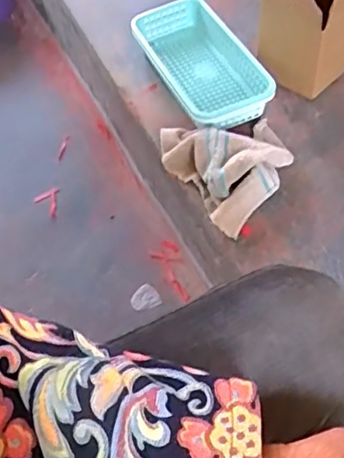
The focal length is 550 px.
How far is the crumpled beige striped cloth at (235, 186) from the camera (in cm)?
74.7
